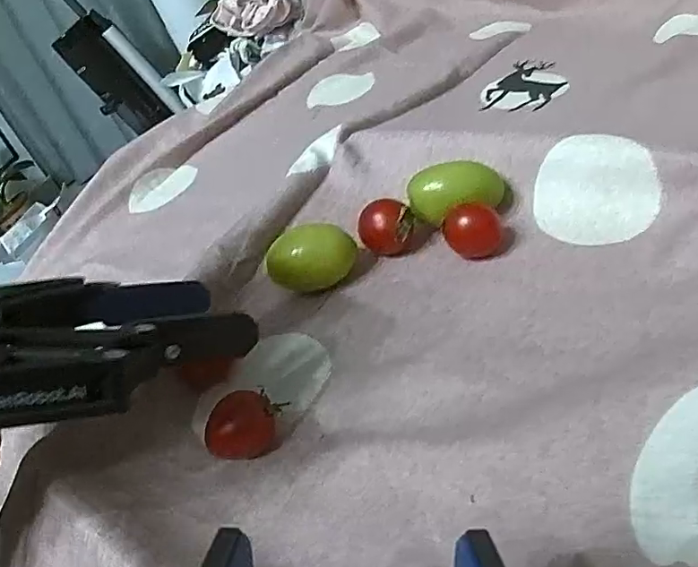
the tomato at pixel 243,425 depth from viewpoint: 210 mm.
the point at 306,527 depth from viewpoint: 183 mm.
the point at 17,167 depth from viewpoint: 2153 mm.
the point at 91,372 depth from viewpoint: 151 mm.
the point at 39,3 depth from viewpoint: 1559 mm.
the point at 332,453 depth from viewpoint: 207 mm.
